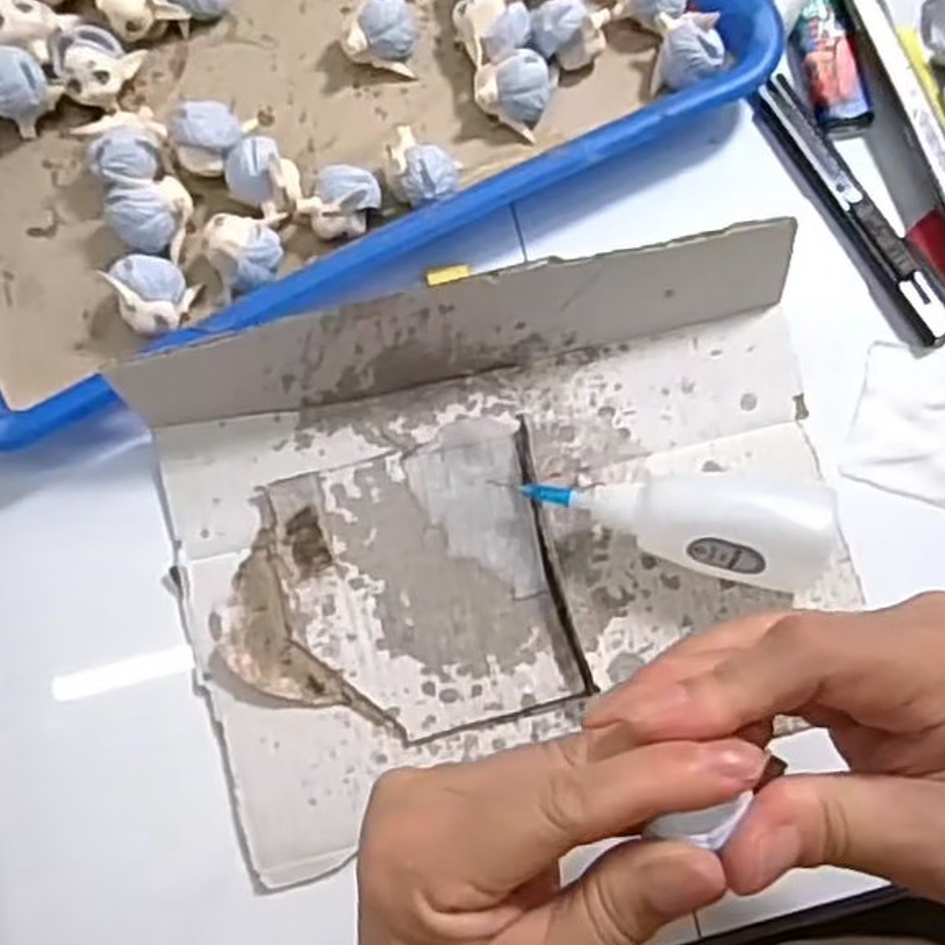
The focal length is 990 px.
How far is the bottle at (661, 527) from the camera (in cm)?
34.5
